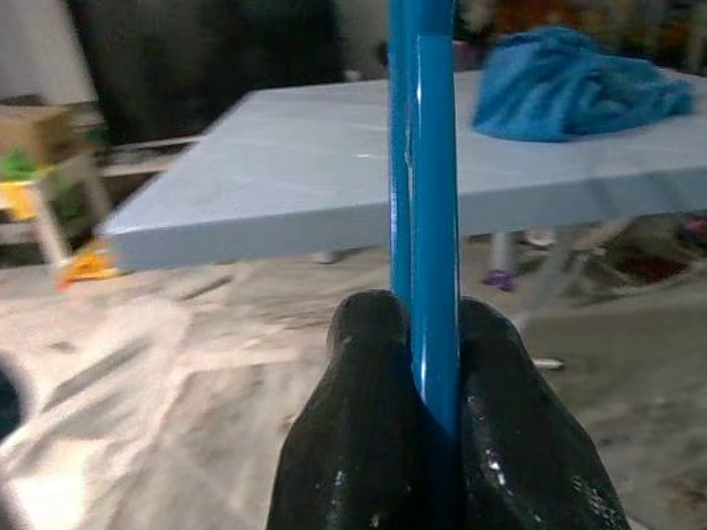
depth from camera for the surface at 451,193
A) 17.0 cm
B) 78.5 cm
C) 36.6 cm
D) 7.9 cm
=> D) 7.9 cm
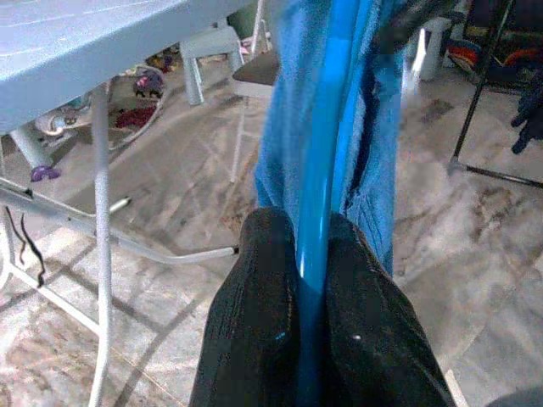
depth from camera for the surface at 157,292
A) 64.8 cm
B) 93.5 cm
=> B) 93.5 cm
